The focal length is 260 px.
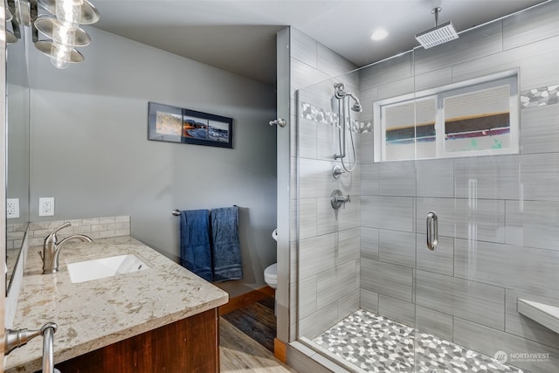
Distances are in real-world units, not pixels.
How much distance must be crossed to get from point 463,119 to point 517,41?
536 mm

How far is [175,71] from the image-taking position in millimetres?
2258

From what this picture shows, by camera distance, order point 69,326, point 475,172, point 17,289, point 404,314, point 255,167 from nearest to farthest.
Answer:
point 69,326
point 17,289
point 475,172
point 404,314
point 255,167

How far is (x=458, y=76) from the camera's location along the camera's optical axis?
190 centimetres

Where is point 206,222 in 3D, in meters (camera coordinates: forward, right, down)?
(2.36, -0.67, 0.33)

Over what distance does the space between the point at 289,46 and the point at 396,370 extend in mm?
2354

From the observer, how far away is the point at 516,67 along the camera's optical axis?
1689 millimetres

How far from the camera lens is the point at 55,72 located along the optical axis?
1688 millimetres

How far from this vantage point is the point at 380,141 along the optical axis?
2312 mm

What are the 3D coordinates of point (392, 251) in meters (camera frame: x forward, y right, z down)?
(2.29, 1.01, 0.58)

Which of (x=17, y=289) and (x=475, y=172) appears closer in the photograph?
(x=17, y=289)

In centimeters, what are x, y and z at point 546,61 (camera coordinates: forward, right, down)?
(158, 164, -77)

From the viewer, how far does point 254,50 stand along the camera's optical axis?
2230 millimetres

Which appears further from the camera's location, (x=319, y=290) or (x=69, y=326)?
(x=319, y=290)

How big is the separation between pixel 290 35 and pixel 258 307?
2.49 meters

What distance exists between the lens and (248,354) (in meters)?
1.92

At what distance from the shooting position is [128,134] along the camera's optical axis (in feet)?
6.54

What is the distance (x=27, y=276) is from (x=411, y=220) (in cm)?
243

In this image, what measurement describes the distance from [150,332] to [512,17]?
2640 millimetres

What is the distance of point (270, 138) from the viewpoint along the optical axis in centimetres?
298

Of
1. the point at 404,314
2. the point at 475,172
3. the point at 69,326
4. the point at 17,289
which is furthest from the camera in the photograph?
the point at 404,314

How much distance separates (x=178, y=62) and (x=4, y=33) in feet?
6.85

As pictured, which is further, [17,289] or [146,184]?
[146,184]
